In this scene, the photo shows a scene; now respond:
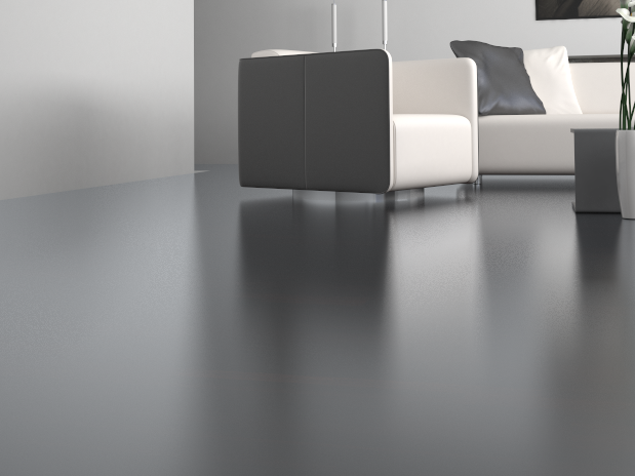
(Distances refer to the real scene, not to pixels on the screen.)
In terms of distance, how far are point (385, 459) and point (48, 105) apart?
405 cm

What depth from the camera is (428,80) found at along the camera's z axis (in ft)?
14.5

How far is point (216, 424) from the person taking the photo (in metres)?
1.09

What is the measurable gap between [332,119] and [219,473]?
307cm

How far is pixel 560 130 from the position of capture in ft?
15.8

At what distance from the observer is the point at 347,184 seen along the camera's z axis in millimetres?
3913

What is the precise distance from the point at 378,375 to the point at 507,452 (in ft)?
1.04

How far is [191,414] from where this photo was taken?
1127mm

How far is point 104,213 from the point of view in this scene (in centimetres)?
359

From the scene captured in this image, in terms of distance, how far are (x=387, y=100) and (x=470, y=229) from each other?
0.99 metres

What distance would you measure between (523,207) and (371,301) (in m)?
1.99

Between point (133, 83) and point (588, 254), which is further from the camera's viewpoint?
point (133, 83)

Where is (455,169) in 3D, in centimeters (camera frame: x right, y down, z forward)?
(64, -31, 417)

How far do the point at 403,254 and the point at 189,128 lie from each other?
4.25 meters

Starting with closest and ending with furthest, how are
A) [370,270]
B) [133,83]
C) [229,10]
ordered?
1. [370,270]
2. [133,83]
3. [229,10]

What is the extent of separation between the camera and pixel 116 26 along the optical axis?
5285 millimetres

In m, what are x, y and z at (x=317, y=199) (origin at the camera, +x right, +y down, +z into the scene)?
(0.00, -0.17, 4.11)

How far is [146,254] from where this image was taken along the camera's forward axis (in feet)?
8.06

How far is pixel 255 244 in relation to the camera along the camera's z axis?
263 cm

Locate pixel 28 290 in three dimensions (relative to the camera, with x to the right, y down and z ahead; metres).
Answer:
(-0.61, 0.11, 1.96)

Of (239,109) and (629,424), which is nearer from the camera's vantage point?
(629,424)

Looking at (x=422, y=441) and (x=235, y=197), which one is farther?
(x=235, y=197)

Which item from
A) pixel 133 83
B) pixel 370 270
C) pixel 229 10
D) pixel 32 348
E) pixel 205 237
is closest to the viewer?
pixel 32 348
